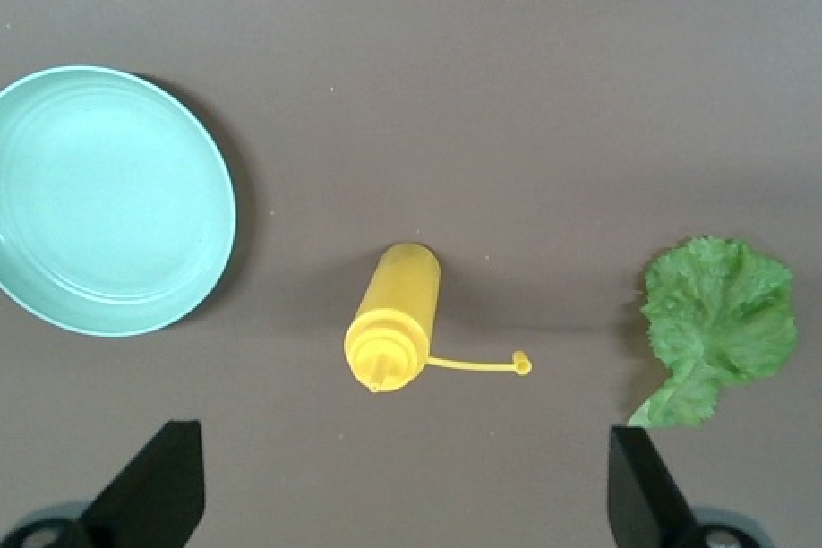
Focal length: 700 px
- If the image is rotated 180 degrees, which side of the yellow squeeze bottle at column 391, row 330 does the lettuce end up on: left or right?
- Left.
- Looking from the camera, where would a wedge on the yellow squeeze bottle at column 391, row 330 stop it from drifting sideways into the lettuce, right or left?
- Right.
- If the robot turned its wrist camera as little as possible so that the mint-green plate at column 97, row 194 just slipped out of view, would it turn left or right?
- Right.
